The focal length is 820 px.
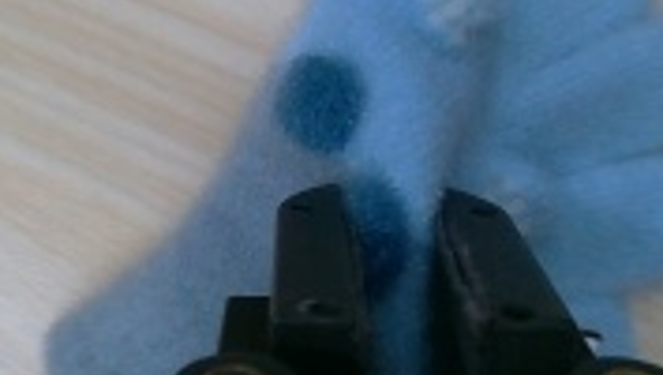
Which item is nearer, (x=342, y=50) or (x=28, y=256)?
(x=342, y=50)

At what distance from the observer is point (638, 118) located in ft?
0.33

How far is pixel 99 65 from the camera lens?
0.14 metres

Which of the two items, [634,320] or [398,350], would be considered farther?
[634,320]

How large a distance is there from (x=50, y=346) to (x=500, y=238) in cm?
8.4

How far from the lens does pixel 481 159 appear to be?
0.318 feet

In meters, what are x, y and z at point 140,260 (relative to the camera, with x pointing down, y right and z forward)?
(0.012, -0.031, 0.130)

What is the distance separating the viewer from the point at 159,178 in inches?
5.29

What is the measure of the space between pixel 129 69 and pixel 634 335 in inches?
3.53

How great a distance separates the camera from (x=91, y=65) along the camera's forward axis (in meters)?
0.14

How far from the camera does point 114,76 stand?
0.449 feet

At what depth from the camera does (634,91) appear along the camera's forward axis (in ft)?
0.34

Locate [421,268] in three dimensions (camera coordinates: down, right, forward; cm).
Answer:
(0.9, 0.9, 8.8)

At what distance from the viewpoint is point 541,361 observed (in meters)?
0.07

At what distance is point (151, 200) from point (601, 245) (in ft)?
0.23

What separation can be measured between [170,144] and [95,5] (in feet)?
0.09

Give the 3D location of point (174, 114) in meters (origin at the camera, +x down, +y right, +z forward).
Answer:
(-0.012, -0.026, 0.135)

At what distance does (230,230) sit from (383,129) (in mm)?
31

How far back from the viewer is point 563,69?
0.326 feet

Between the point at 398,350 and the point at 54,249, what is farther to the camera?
the point at 54,249

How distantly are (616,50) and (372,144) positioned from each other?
1.38 inches
